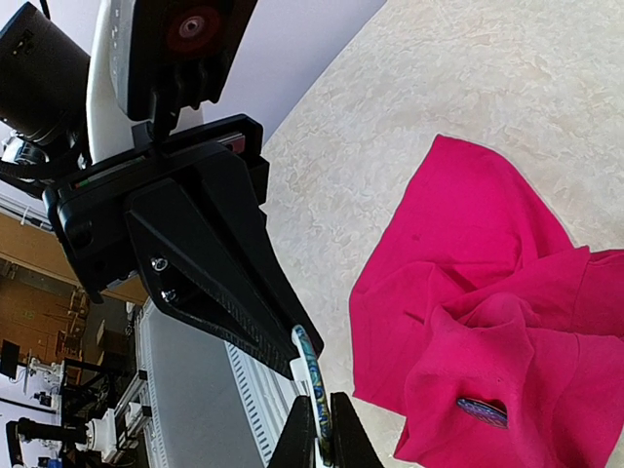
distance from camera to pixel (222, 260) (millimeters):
100
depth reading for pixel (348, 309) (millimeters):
404
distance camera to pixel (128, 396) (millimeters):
776
